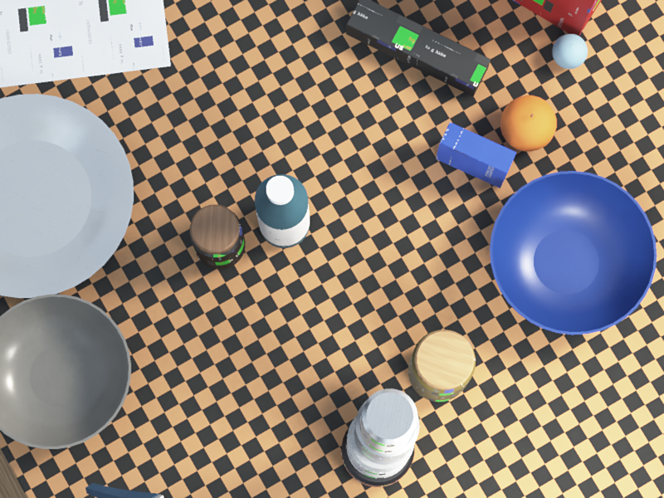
Report the depth value at the bowl at pixel (573, 252).
[1] 4.41 metres [2] 0.97 metres [3] 2.07 metres [4] 0.45 metres
3
camera to the box at pixel (475, 154) distance pls
[1] 2.01 metres [2] 4.36 metres
1
Find the distance between the surface at (133, 15) and the camera.
[1] 6.05 metres [2] 3.59 metres [3] 2.13 metres [4] 1.26 metres
3
camera distance: the can at pixel (388, 421) less than the bottle at pixel (282, 211)?
[1] No [2] Yes
2
Tell me the distance between the camera and the surface at (61, 345).
[1] 2.04 metres [2] 3.64 metres
1
Say the depth of the surface at (567, 305).
[1] 0.61 metres [2] 1.12 metres [3] 2.05 metres
3
How far is the surface at (21, 284) from where the picture was taken?
[1] 3.26 metres [2] 2.05 metres
2
Looking at this photo, what's the depth of the surface at (423, 149)?
[1] 2.09 metres [2] 5.05 metres [3] 3.25 metres
1
